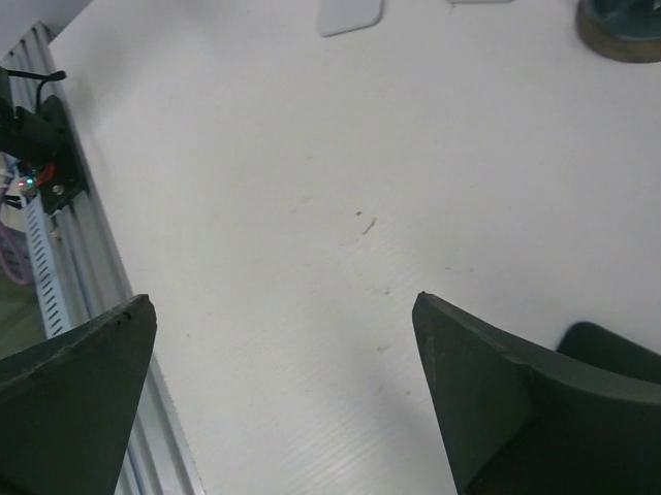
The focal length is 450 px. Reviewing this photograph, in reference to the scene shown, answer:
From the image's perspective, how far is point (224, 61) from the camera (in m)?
0.512

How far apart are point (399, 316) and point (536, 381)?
27.2 cm

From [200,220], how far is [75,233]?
19.3 centimetres

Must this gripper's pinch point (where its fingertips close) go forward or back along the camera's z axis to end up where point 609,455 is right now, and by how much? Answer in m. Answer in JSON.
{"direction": "back", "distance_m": 0.086}

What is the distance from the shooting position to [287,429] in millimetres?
353

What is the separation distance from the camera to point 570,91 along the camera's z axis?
14.05 inches

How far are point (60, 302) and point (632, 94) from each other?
22.76 inches

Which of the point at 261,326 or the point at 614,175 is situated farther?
the point at 261,326

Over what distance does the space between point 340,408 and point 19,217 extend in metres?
0.532

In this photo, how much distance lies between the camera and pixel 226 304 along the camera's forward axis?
0.407 meters

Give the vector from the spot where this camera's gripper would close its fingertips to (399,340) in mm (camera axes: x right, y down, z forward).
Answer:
(67, 52, 196)

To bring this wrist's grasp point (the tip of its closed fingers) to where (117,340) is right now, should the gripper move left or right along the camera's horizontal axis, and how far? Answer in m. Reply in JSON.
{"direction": "left", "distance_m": 0.040}

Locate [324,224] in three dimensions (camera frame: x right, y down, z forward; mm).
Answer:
(-6, -20, 397)

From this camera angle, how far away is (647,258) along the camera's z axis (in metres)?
0.305

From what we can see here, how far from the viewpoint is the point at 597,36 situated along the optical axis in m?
0.351

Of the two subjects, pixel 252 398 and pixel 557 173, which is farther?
pixel 252 398

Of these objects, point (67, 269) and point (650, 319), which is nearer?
point (650, 319)

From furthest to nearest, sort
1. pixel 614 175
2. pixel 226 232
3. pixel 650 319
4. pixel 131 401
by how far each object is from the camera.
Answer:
pixel 226 232 → pixel 614 175 → pixel 650 319 → pixel 131 401

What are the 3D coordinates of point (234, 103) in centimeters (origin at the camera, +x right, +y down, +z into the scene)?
(-10.6, -15.9, 48.4)

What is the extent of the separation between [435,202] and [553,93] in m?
0.122

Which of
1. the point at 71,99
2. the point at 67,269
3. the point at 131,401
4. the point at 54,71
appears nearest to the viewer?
the point at 131,401

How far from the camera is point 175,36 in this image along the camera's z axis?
1.850 ft

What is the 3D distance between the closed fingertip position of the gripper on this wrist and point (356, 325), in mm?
219

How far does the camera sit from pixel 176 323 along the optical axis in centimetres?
42.1

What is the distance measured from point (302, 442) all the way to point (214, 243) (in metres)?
0.202

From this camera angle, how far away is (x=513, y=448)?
8.8cm

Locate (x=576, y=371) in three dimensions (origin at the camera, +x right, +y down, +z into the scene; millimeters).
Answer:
(45, 23, 86)
